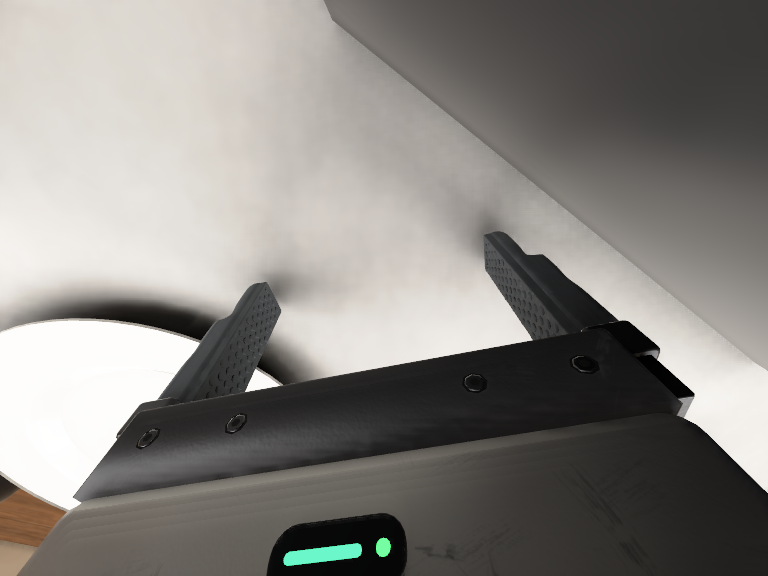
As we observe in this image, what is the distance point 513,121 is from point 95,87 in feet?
0.523

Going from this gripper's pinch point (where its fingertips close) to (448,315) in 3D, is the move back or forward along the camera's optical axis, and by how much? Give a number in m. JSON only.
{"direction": "forward", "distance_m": 0.022}

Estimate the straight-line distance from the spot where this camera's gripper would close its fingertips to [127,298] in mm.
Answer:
141

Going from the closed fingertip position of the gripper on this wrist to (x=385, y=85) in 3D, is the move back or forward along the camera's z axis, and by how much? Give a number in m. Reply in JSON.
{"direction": "back", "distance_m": 0.033}

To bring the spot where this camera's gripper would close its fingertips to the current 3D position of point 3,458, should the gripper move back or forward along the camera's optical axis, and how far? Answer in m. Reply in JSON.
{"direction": "forward", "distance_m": 0.053}

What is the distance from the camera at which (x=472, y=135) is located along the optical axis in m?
0.129

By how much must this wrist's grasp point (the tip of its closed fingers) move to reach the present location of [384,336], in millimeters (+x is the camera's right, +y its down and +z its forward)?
(5, 37, 29)

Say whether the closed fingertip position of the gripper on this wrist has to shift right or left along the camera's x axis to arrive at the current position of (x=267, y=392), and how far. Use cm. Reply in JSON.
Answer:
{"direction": "left", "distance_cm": 2.3}

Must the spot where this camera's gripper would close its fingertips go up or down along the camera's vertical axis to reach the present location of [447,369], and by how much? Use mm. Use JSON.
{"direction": "down", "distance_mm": 24}

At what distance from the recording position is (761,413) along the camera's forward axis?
0.223 metres

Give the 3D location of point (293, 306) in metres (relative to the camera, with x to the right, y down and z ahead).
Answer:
(-0.052, 0.011, 0.169)

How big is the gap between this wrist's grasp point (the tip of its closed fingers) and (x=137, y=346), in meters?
0.136

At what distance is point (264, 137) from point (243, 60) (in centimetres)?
2.7

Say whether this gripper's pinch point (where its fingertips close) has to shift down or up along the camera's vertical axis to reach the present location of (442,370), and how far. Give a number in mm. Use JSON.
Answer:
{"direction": "down", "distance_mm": 24}

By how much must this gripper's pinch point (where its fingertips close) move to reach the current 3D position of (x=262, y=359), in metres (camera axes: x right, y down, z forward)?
(-0.074, 0.052, 0.036)

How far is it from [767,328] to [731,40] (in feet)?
0.407

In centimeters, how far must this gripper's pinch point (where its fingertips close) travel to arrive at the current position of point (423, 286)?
3.0

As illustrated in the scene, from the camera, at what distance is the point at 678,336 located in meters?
0.185

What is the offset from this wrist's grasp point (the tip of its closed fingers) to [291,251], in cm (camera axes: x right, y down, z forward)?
(-4.4, -1.2, 0.1)

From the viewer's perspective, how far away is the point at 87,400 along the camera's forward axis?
19.6 cm
